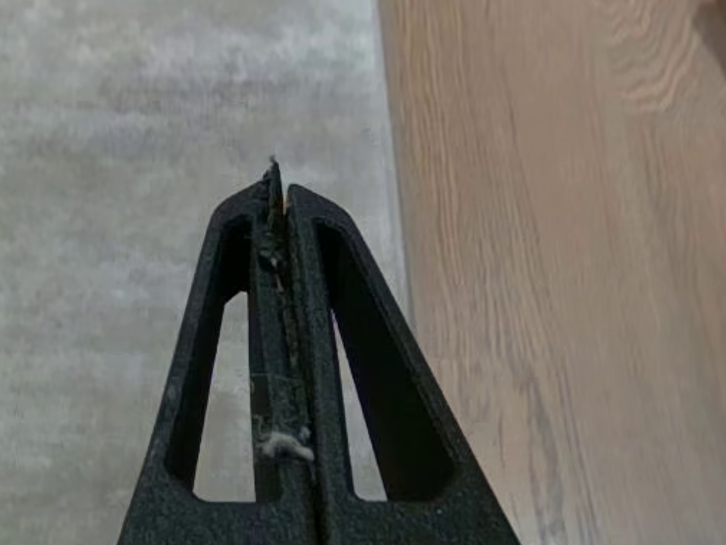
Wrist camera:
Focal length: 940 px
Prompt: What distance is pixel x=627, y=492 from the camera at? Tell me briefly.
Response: Roughly 83.7 cm.

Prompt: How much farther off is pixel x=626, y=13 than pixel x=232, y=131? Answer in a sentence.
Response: My estimate is 20.2 cm.

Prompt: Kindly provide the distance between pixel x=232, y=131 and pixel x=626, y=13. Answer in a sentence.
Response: That's roughly 52.5 cm.

